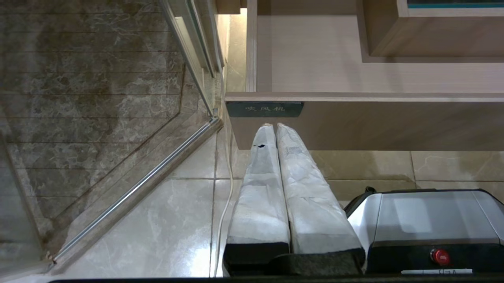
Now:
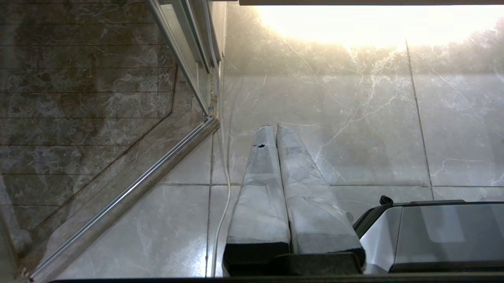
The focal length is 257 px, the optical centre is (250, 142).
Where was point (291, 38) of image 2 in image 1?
hidden
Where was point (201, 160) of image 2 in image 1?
[206, 156]
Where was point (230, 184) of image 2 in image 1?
[232, 178]
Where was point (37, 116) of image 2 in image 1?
[57, 116]
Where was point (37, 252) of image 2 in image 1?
[59, 238]
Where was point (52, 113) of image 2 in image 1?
[70, 114]
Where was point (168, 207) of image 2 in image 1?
[176, 198]
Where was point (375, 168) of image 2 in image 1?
[364, 164]
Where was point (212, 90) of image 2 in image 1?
[217, 93]
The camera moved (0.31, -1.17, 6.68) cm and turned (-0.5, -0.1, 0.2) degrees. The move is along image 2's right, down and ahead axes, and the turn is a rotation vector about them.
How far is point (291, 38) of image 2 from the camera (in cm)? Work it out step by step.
Match in image 1: hidden, so can't triangulate
Depth by eye ≈ 74.3 cm
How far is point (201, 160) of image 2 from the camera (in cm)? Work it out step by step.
Match in image 1: (206, 156)
Lens distortion: small
Corrected for the turn = (206, 156) rotated by (0.5, 0.1, -0.2) degrees = (207, 154)
Disparity in x = 207 - 201 = 6 px, too small to triangulate
Depth by eye ≈ 64.7 cm
